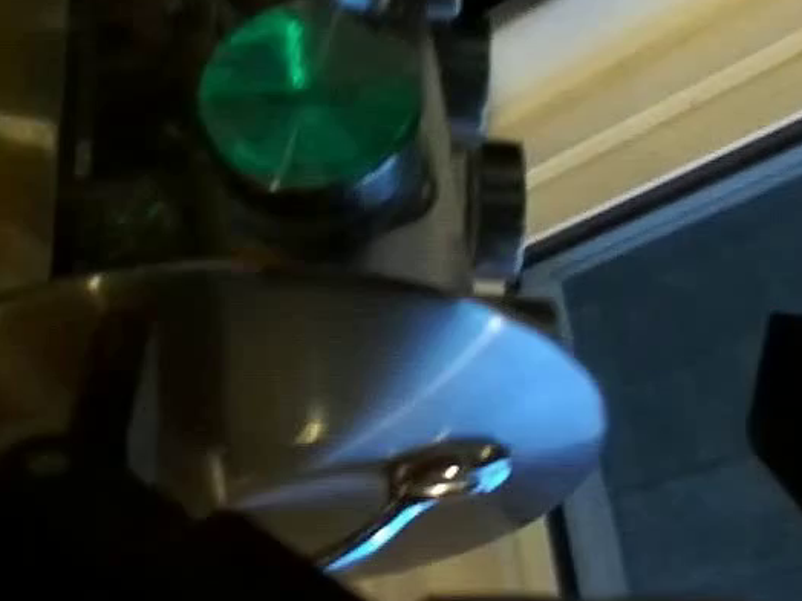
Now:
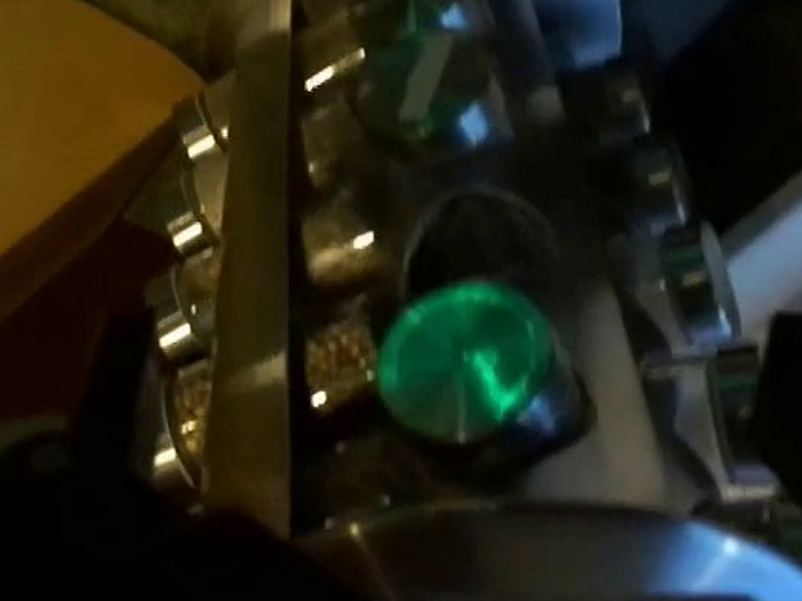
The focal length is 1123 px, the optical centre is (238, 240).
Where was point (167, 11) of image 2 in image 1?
out of view
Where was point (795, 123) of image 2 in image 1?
out of view
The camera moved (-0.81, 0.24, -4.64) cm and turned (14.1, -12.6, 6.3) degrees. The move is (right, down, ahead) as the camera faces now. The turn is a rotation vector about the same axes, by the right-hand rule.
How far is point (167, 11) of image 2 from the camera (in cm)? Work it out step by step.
In image 1: out of view, so can't triangulate
Estimated depth ~ 55.1 cm
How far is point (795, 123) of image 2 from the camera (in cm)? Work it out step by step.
In image 1: out of view, so can't triangulate
Estimated depth ~ 57.5 cm
